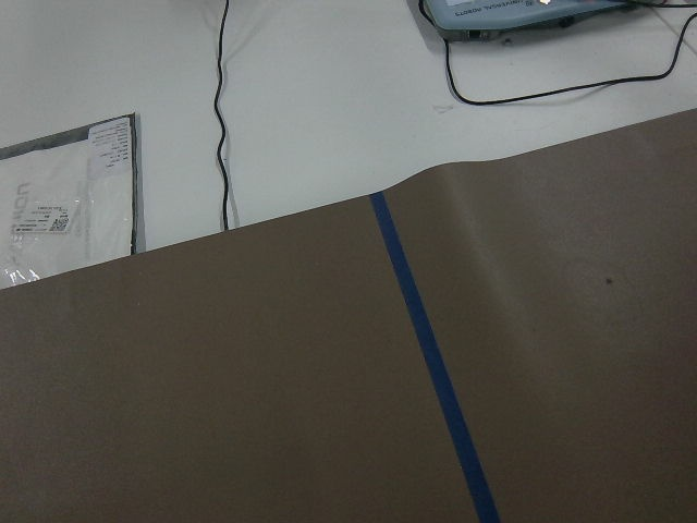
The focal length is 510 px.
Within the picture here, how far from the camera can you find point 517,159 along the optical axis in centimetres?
37.6

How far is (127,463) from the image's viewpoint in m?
0.295

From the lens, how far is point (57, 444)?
30.6 cm

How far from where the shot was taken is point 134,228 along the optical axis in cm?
51.7

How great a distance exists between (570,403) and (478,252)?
4.28 inches

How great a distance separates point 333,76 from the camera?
60.9 centimetres

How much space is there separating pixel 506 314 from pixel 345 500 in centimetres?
14.4

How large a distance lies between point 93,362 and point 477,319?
25.0 centimetres

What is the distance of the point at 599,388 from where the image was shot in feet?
0.931

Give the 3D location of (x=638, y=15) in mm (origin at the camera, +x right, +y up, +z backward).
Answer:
(347, 298, -603)

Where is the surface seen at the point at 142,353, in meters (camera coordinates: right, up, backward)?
(-0.135, -0.058, -0.331)

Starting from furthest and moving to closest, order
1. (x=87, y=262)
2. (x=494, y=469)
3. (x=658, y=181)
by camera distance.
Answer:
(x=87, y=262) → (x=658, y=181) → (x=494, y=469)

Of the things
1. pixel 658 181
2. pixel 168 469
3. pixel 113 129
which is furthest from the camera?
pixel 113 129

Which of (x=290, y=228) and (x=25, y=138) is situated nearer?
(x=290, y=228)

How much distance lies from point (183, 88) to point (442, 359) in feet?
1.632

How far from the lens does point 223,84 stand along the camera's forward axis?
2.046ft

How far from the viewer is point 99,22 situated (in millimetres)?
719

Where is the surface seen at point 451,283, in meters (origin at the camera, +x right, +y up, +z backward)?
(0.066, -0.013, -0.328)

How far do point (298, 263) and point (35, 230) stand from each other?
344mm

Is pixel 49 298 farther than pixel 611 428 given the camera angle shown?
Yes

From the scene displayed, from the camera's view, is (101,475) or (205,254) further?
(205,254)

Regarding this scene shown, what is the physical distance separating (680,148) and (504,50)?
293 millimetres

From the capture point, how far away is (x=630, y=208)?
1.125 ft
